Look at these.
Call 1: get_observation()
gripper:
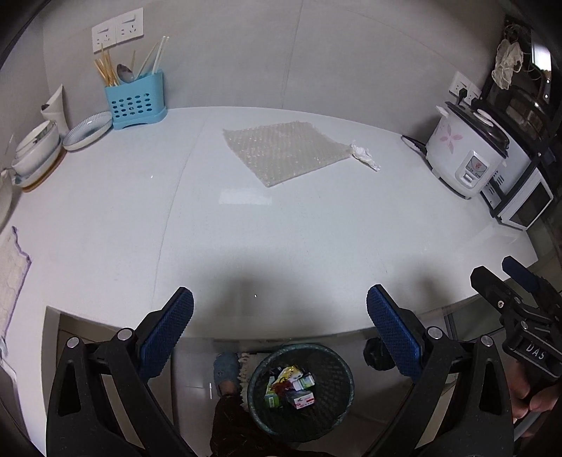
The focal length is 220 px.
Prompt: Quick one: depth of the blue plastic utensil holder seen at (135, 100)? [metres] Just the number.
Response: 0.363

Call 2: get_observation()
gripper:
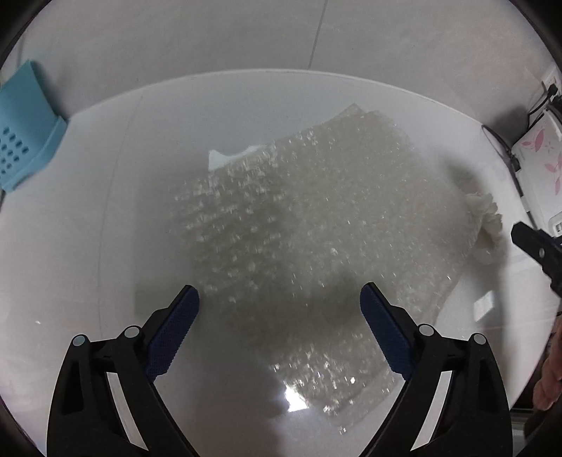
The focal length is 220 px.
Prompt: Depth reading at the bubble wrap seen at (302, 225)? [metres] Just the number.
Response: 0.134

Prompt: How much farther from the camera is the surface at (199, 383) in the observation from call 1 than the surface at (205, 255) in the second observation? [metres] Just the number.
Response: 0.648

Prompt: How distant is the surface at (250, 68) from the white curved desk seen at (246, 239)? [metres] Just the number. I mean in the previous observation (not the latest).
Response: 0.437

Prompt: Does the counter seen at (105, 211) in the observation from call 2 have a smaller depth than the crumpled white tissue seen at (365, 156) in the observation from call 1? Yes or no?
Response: yes

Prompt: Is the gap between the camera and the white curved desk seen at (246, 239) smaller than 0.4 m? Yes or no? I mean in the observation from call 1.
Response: yes

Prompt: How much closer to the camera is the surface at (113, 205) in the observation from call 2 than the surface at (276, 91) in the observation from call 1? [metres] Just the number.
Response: 0.357

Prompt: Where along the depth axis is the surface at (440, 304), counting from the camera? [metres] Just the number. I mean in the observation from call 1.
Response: 0.260

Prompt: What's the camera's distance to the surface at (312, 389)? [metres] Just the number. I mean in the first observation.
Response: 0.565

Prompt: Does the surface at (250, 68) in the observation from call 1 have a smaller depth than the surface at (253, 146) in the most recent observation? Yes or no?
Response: no

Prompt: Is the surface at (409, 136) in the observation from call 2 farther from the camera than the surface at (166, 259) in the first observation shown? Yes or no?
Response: no

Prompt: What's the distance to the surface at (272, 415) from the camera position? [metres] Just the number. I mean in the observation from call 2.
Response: 0.095

